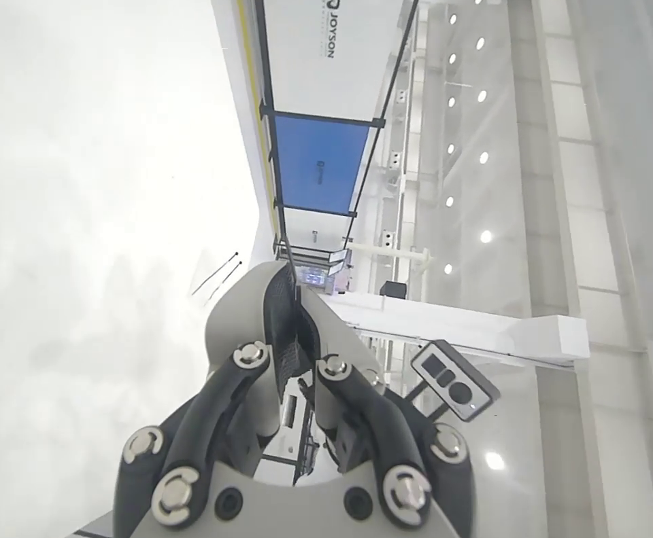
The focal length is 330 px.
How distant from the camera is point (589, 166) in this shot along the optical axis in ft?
10.91

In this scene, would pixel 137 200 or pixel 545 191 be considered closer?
pixel 137 200

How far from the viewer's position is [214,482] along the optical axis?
0.197ft

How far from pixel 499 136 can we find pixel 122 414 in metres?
5.16

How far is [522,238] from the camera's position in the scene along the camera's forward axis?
12.289ft

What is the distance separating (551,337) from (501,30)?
4350 millimetres

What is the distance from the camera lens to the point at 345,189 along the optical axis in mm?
3332

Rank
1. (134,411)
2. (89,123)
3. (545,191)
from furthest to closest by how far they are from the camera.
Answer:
1. (545,191)
2. (134,411)
3. (89,123)

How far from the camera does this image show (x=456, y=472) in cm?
6.8

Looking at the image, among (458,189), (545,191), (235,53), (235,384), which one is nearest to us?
(235,384)

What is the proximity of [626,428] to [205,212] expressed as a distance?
3485 mm

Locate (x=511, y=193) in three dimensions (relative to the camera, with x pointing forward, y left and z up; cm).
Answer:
(403.9, -220.9, 91.1)

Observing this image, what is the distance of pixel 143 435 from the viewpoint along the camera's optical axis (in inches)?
2.74

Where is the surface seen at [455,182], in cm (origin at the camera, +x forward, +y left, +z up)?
(508.3, -196.6, 133.1)

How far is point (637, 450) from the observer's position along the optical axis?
2430 millimetres

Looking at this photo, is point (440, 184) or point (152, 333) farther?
point (440, 184)

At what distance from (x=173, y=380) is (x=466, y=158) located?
17.448 feet

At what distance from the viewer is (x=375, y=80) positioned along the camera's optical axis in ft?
7.25

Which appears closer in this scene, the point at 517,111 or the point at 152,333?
the point at 152,333

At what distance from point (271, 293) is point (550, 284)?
4.13 metres

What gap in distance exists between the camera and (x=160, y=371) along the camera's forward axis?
0.41 metres

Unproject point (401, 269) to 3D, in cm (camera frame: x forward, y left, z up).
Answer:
(529.5, -122.7, -1.7)

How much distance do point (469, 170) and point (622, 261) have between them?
240.9 cm
